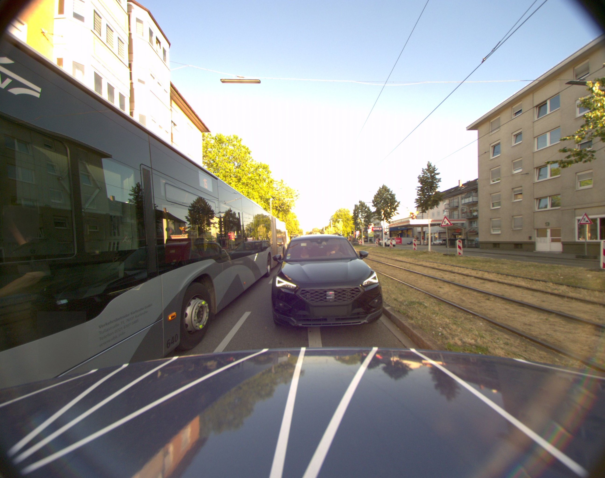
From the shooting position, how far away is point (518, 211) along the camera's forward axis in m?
20.3

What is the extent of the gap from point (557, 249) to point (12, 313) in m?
27.7

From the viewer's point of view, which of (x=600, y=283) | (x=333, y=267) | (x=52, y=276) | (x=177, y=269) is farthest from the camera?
(x=600, y=283)

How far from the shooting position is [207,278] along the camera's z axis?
11.1 feet

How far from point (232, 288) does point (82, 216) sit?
10.5 feet

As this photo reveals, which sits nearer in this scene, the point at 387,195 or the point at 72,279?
the point at 72,279

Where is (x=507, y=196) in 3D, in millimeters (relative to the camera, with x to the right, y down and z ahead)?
(20453, -4490, 21357)

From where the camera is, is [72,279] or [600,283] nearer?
[72,279]

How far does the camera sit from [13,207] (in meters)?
1.21

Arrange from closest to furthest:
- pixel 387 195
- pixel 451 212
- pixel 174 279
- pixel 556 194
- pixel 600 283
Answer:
pixel 174 279 → pixel 600 283 → pixel 556 194 → pixel 387 195 → pixel 451 212

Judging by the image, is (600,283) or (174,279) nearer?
(174,279)

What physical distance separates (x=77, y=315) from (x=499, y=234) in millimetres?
30292

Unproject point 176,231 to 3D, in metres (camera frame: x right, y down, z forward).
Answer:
(-3.98, -0.31, 6.62)

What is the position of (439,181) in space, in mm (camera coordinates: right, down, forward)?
(10631, -4698, 16658)

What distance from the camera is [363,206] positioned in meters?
37.1

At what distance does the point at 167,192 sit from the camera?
105 inches

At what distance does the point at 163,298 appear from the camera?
242cm

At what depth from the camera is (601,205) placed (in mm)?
14601

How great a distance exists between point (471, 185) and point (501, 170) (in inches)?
1241

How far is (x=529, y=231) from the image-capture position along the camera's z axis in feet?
63.3

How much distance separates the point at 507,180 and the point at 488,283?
21229 millimetres

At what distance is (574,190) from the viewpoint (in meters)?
16.1

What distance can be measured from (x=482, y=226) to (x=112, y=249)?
31549mm
